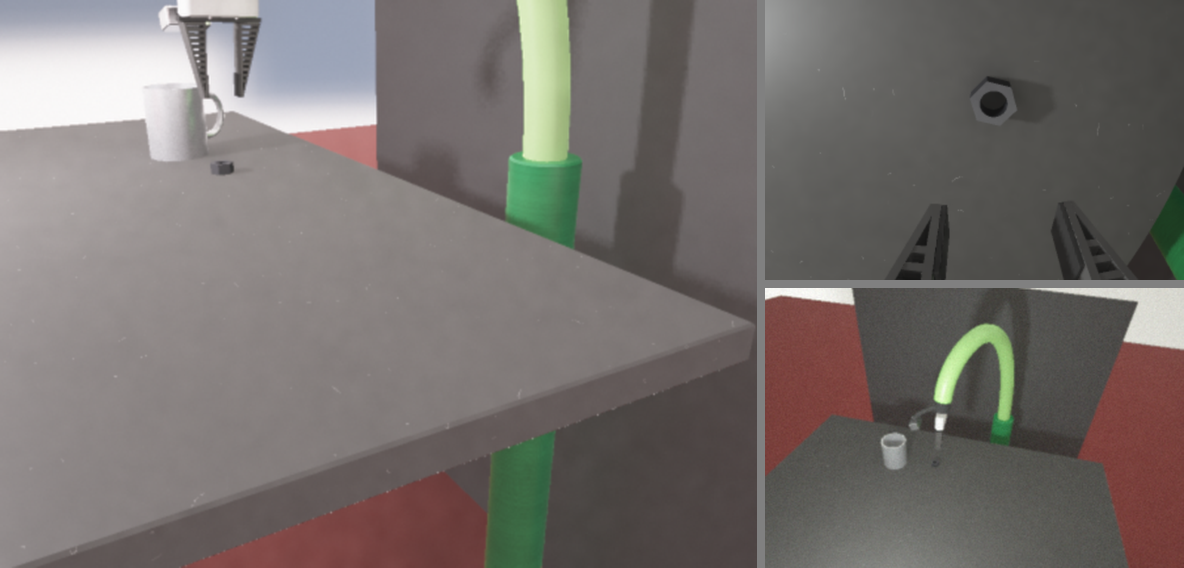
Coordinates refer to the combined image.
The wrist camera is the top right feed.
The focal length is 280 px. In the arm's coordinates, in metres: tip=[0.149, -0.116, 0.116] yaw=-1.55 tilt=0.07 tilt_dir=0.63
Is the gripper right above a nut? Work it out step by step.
Nut: pixel (996, 113)
Where the gripper would land: (996, 118)
Error right in the picture ≈ -0.001 m
Error up in the picture ≈ 0.006 m
Picture right, in the arm's axes = (cos(yaw), sin(yaw)) = (cos(-1.55), sin(-1.55)) = (0.021, -1.000)
Picture up, in the arm's axes = (-sin(yaw), cos(yaw)) = (1.000, 0.021)
Move = error right × picture right + error up × picture up = -0.001 × (0.021, -1.000) + 0.006 × (1.000, 0.021) = (0.006, 0.001) m
Goal = tip + move = (0.149, -0.116) + (0.006, 0.001) = (0.155, -0.115) m
Length of the move = √(0.006² + 0.001²) = 0.006 m
Lined up (within 0.02 m)? 0.006 < 0.02, so yes
